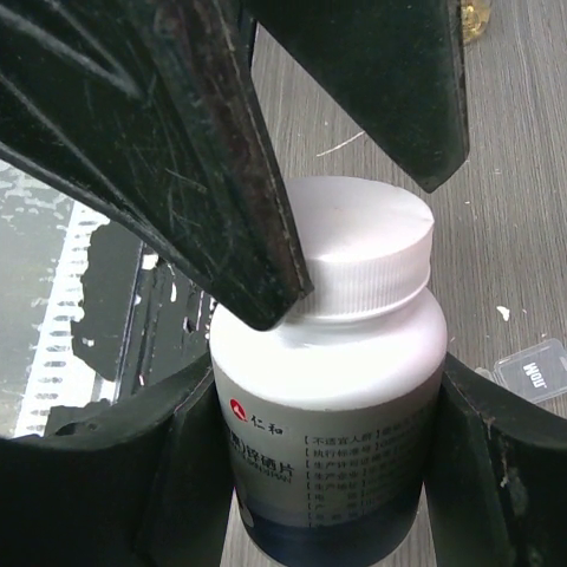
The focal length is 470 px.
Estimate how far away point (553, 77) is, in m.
0.356
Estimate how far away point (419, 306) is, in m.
0.092
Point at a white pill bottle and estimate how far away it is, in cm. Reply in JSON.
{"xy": [327, 395], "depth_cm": 8.3}
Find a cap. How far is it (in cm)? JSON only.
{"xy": [364, 230], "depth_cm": 8.3}
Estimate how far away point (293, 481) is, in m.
0.096
